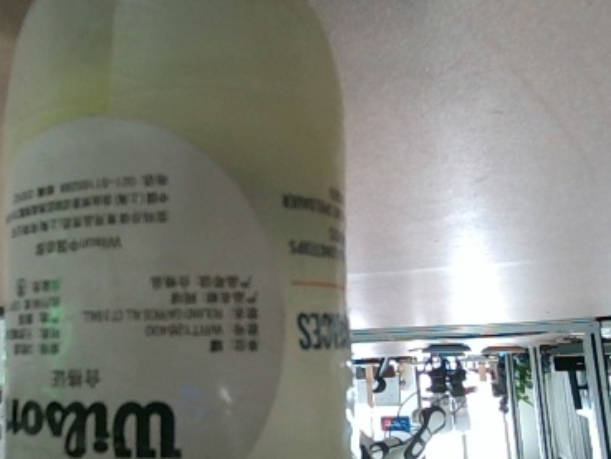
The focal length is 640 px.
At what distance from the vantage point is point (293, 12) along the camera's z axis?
124 millimetres

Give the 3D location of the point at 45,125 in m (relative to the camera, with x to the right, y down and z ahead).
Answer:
(-0.046, -0.019, 0.110)

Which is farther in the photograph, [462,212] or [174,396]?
[462,212]

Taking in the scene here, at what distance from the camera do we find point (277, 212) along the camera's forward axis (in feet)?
0.363

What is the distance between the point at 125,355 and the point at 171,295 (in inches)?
0.46

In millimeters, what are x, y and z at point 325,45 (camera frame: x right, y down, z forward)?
(4, -37, 132)

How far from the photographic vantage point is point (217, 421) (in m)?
0.098

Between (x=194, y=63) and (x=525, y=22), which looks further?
(x=525, y=22)

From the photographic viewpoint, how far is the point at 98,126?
4.18 inches

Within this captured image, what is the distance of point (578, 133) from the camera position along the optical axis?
25.2 cm

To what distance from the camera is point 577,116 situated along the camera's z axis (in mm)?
234

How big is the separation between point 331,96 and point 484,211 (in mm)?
252

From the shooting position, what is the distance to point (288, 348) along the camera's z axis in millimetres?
107

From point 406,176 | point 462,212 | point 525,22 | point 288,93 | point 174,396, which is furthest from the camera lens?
point 462,212

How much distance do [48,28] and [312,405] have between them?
83mm

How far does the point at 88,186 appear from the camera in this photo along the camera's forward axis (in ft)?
0.341

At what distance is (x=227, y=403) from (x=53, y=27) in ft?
0.245

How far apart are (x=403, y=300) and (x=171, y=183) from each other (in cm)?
72.1

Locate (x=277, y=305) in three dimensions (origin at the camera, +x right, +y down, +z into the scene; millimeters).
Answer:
(-5, 13, 107)

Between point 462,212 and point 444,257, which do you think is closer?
point 462,212

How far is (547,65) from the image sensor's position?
19.2 cm

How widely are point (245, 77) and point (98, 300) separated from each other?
0.150ft

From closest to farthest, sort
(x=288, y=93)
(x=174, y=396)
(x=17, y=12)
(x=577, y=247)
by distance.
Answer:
(x=174, y=396)
(x=288, y=93)
(x=17, y=12)
(x=577, y=247)
